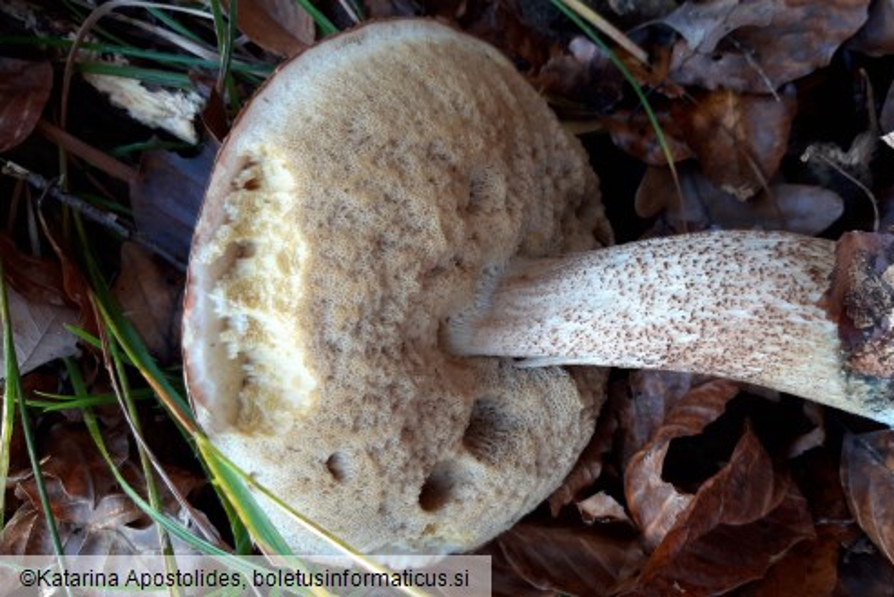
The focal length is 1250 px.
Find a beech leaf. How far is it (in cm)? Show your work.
Pixel: (729, 528)
Edge pixels: (639, 594), (787, 476)
Apparent size = sqrt((787 - 639)^2 + (594 - 476)^2) = 189 px
Real size: about 5.4 cm
Distance from the camera = focal length * real size / apparent size = 1250 * 5.4 / 189 = 35.7 cm
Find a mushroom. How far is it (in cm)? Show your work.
Pixel: (383, 289)
Edge pixels: (379, 550), (390, 20)
Apparent size = sqrt((390 - 379)^2 + (550 - 20)^2) = 530 px
Real size: about 12.4 cm
Distance from the camera = focal length * real size / apparent size = 1250 * 12.4 / 530 = 29.2 cm
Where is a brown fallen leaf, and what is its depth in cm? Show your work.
Pixel: (731, 209)
Edge pixels: (635, 196), (842, 213)
Apparent size = sqrt((842 - 635)^2 + (213 - 196)^2) = 208 px
Real size: about 6.3 cm
Distance from the camera = focal length * real size / apparent size = 1250 * 6.3 / 208 = 37.9 cm
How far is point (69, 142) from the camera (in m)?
0.361
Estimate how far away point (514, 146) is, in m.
0.321
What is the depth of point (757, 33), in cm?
36.6
